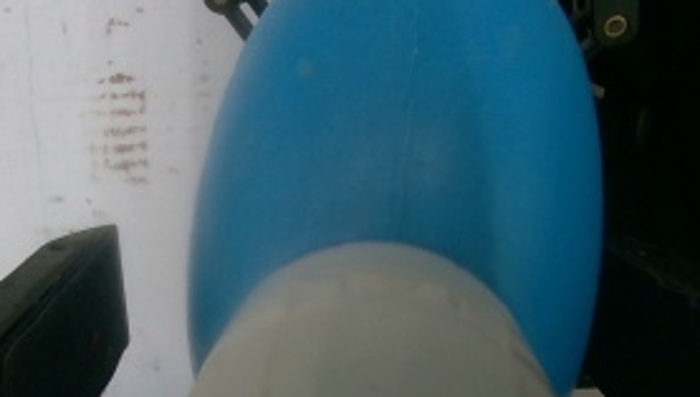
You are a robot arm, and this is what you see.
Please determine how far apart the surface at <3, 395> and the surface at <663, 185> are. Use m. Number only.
0.494
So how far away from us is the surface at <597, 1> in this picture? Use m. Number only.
0.170
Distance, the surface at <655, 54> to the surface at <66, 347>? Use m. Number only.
0.476
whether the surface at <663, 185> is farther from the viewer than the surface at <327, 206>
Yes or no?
yes
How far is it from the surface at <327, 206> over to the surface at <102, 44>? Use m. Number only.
0.326
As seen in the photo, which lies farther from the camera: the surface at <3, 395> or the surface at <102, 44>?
surface at <102, 44>
